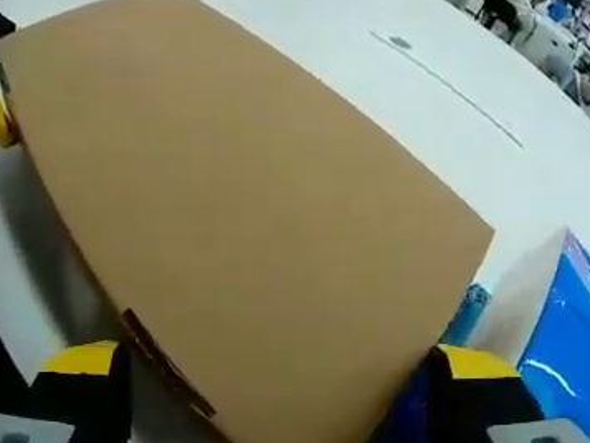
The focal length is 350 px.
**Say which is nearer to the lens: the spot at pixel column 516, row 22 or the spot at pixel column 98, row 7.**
the spot at pixel column 98, row 7

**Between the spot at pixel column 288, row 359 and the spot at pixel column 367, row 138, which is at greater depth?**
the spot at pixel column 367, row 138

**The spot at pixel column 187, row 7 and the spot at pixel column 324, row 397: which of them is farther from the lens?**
the spot at pixel column 187, row 7

